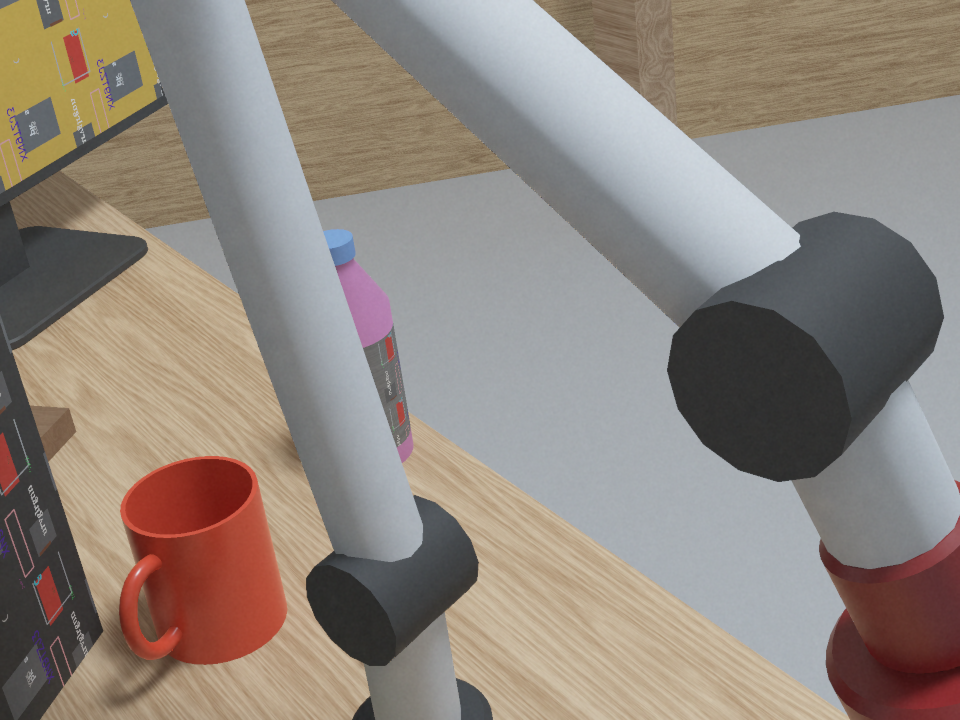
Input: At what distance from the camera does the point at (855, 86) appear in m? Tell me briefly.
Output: 3.6 meters or so.
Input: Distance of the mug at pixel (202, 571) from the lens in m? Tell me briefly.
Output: About 0.8 meters from the camera.
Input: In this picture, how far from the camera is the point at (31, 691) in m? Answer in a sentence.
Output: Its depth is about 0.8 meters.
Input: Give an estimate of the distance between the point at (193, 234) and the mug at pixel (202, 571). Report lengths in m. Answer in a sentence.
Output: That's roughly 2.8 meters.
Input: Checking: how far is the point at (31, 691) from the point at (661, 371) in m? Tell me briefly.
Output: Roughly 2.0 meters.
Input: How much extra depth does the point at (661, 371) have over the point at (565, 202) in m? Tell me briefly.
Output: Roughly 2.2 meters.
